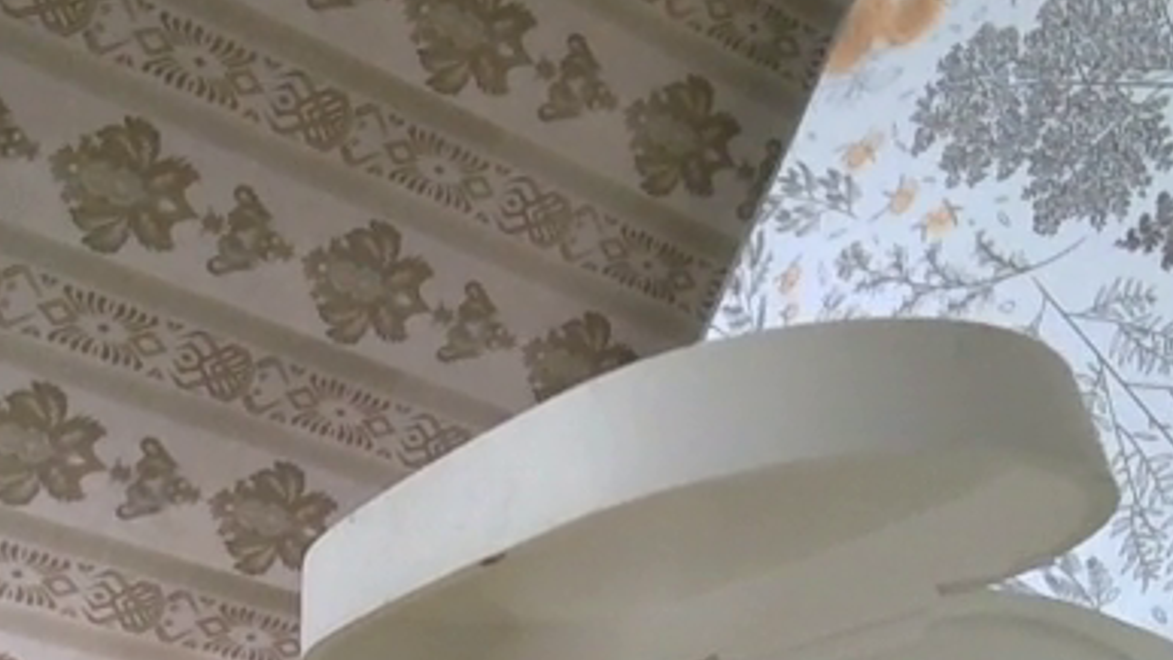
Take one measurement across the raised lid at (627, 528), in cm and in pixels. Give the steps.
Physical size ~ 5.2 cm
Edge pixels: (301, 624), (1079, 397)
Apparent size = sqrt((1079 - 301)**2 + (624 - 397)**2) = 810 px
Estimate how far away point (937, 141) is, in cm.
50.0
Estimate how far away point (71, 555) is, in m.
0.642
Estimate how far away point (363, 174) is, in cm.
62.5
